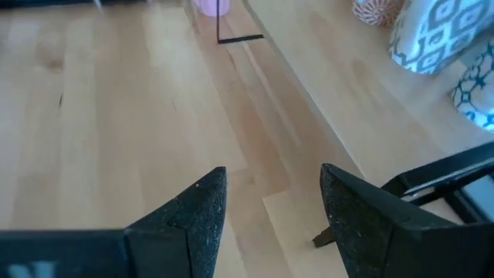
The axial distance from the jaws to the patterned mug @ (x=472, y=95) is twelve centimetres.
Taken left-right from the claw, the patterned mug @ (x=472, y=95) is located nineteen centimetres right.
